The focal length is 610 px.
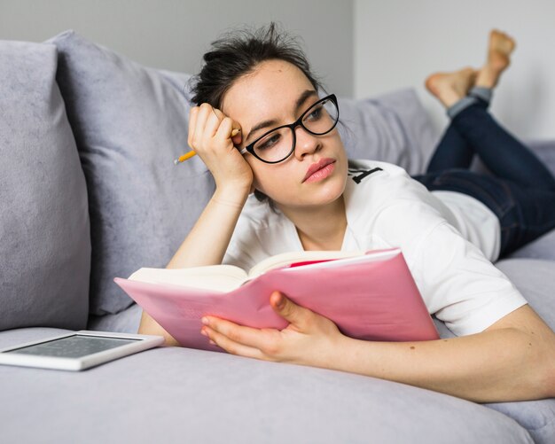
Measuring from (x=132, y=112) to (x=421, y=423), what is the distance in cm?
94

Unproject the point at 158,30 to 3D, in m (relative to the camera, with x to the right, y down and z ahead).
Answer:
(-0.37, -0.59, 1.88)

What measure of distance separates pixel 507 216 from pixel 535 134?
39.3 inches

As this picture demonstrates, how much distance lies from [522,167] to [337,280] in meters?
1.48

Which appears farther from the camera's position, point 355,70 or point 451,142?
point 355,70

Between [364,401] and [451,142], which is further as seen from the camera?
[451,142]

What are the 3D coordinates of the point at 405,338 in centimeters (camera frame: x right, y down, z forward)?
(17, 16, 83)

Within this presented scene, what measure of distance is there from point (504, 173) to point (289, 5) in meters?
1.05

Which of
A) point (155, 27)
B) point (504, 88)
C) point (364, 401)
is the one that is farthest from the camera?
point (504, 88)

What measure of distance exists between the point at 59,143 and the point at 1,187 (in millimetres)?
161

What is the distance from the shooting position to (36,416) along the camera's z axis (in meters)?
0.62

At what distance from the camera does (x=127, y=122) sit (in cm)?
131

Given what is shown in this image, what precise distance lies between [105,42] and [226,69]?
721 mm

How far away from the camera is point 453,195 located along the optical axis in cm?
175

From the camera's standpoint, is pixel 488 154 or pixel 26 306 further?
pixel 488 154

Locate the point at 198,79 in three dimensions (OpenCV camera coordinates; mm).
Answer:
(-169, -303, 1297)

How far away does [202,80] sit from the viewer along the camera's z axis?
4.05 ft

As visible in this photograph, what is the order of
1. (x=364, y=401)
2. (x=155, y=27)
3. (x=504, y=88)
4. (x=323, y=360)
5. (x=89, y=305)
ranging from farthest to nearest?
(x=504, y=88)
(x=155, y=27)
(x=89, y=305)
(x=323, y=360)
(x=364, y=401)

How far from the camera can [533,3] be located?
2426mm

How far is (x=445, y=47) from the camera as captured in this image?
2693 mm

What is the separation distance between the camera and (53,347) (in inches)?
31.9

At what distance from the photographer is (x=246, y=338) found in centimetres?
82

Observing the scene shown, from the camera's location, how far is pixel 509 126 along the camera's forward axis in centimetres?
262
